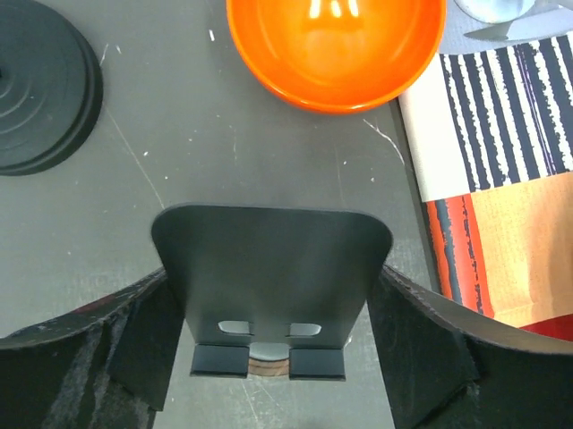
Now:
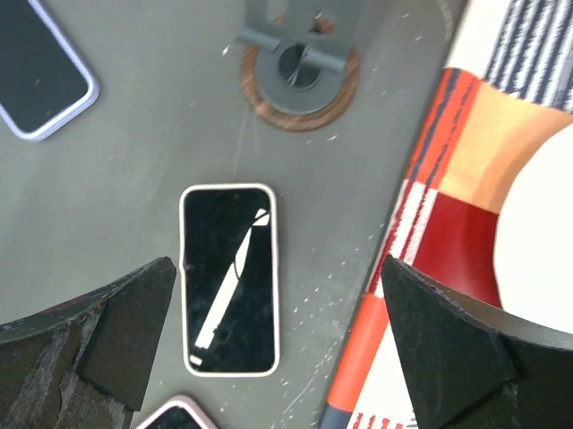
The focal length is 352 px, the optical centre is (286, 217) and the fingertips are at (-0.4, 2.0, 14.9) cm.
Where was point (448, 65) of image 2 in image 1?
[428, 199]
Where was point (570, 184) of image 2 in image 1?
out of view
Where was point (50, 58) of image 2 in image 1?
out of view
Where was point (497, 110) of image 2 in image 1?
[499, 211]
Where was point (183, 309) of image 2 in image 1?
out of view
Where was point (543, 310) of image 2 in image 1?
out of view
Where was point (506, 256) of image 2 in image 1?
out of view
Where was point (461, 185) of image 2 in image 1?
[516, 313]
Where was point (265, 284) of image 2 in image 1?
out of view
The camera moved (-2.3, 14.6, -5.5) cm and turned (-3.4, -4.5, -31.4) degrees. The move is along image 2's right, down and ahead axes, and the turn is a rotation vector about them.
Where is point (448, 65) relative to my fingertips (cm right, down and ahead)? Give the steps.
Match in image 1: (428, 199)
Lens distortion: small
Without the rotation = (428, 199) rotated by (3.4, 4.5, 31.4) degrees = (453, 265)
Shift in y = 265 - 65 = 200 px
Pixels from centre = 265 - 217 = 48 px
Depth = (focal length · move down - pixels from centre · move ahead) / shift = (352 · 14.6 - 48 · (-5.5)) / 200 = (5139.2 - (-264)) / 200 = 5403.2 / 200 = 27.0 cm
Right of the camera ≈ 12.6 cm
Down from the camera ≈ -11.8 cm
From the fingertips = (right, down, depth) - fingertips = (12.6, -11.8, 27.0) - (-0.4, 2.0, 14.9) = (13.0, -13.8, 12.1) cm
Between the fingers? no
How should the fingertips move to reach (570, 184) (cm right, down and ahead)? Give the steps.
Match in image 1: out of view, so can't triangulate
Depth ≈ 25.3 cm
Right of the camera ≈ 20.8 cm
Down from the camera ≈ -2.4 cm
From the fingertips = (right, down, depth) - fingertips = (20.8, -2.4, 25.3) - (-0.4, 2.0, 14.9) = (21.2, -4.4, 10.4) cm
Between the fingers? no
